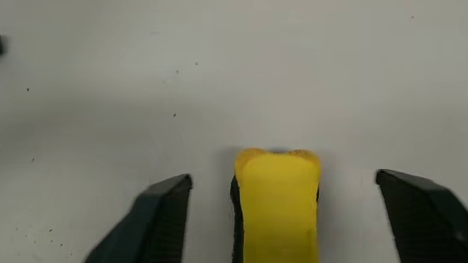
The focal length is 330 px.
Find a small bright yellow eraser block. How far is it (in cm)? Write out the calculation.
Location: (276, 247)
Endpoints: (233, 247), (317, 247)
Size in the image = 317 − 233 = 84 px
True size ≈ 3.4 cm
Distance from the camera = focal length × true size / size in the image = 330 × 3.4 / 84 = 13.4 cm
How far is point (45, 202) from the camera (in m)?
0.14
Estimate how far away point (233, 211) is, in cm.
14.6
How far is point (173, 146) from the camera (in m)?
0.16
